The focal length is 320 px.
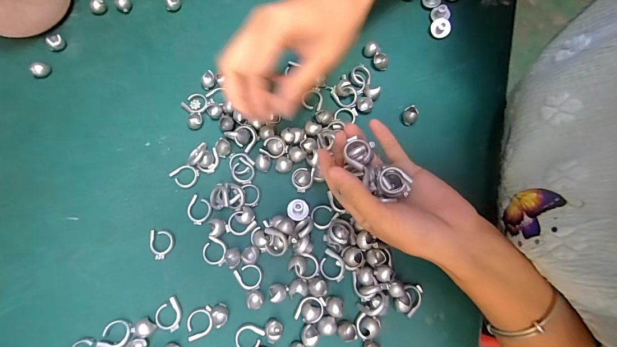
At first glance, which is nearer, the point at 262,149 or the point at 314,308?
the point at 314,308

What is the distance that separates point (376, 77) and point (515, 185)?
0.175 meters

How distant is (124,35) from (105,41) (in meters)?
0.023

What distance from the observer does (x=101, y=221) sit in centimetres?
31.2

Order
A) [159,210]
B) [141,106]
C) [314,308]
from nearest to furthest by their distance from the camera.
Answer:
[314,308]
[159,210]
[141,106]

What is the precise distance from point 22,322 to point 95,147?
6.69 inches

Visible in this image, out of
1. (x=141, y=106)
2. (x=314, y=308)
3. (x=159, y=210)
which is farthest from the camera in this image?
(x=141, y=106)

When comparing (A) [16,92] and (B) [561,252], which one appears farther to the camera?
(A) [16,92]

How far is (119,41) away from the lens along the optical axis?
37.2 cm

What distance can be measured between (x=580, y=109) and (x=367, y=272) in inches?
7.89

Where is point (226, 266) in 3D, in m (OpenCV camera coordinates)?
(-0.076, 0.087, 0.300)

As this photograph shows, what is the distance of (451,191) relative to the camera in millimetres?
255

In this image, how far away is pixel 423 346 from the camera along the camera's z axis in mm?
283

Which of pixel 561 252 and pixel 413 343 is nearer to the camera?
pixel 561 252

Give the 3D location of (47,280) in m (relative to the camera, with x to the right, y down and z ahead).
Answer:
(-0.240, 0.098, 0.296)

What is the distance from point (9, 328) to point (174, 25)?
0.340 metres

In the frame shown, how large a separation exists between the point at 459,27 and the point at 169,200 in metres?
0.371

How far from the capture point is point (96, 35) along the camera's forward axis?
14.76 inches

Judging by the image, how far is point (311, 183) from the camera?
0.320 metres

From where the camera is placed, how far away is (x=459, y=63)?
14.20 inches

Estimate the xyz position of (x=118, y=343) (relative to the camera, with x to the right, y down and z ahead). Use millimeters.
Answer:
(-166, 148, 280)

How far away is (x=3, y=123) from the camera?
343 millimetres

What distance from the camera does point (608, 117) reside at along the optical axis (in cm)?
20.9
